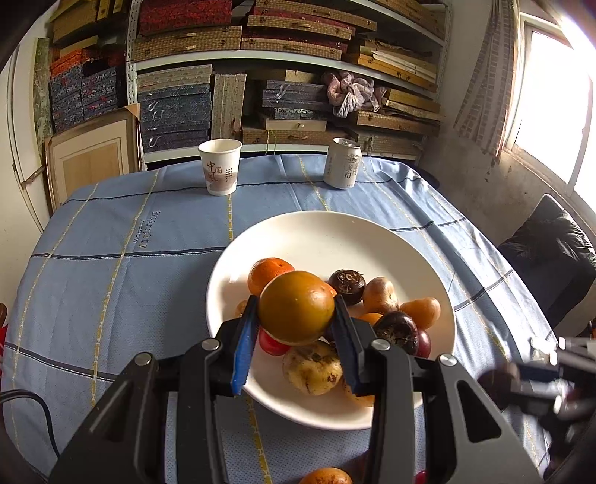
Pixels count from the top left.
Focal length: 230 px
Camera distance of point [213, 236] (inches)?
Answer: 11.6 inches
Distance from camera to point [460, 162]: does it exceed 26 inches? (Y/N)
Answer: Y
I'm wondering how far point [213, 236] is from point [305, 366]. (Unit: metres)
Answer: 0.213 metres
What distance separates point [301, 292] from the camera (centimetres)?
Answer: 9.8 centimetres
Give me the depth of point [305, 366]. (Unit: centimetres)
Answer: 14.2 centimetres
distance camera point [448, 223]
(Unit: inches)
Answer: 15.5 inches
